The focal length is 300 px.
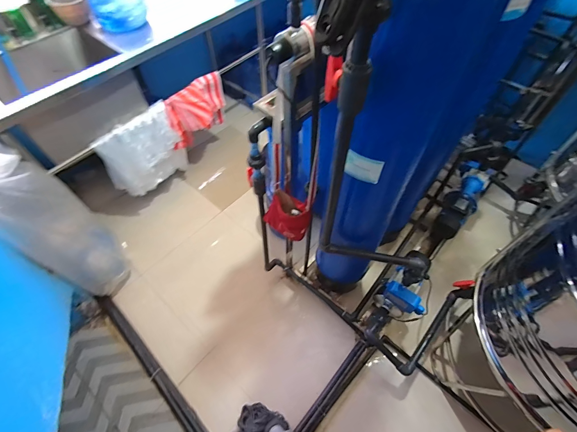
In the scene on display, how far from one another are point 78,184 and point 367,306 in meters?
1.918

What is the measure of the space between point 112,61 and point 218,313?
1255 millimetres

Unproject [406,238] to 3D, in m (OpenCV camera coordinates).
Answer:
(0.700, 0.135, 1.777)

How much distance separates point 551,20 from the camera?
139.4 centimetres

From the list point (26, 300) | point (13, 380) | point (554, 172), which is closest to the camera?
point (13, 380)

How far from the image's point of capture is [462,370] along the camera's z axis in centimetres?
163.2

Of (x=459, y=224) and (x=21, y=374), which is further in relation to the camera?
(x=459, y=224)

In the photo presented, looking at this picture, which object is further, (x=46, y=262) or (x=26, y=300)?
(x=46, y=262)

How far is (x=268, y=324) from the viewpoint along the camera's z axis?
1574mm

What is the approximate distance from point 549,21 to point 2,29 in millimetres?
2446

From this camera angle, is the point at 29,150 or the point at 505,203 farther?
the point at 505,203

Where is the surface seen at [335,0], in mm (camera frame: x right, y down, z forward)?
(64, -291, 405)

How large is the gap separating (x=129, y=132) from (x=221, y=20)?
112.6 centimetres

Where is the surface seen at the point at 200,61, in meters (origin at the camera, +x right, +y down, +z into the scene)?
(-0.634, -1.114, 2.156)

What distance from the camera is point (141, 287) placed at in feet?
5.260

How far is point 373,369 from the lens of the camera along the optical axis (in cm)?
134.2

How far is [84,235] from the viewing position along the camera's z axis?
1398 millimetres

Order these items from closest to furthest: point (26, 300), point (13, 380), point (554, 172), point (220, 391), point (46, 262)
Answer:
1. point (13, 380)
2. point (26, 300)
3. point (46, 262)
4. point (220, 391)
5. point (554, 172)

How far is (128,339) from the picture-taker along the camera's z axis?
1399 millimetres

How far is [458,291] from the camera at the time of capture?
4.557 ft

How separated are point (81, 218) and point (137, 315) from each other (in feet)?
1.752

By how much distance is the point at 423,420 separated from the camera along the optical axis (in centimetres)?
124.9

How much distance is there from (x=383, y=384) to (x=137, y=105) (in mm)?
1759
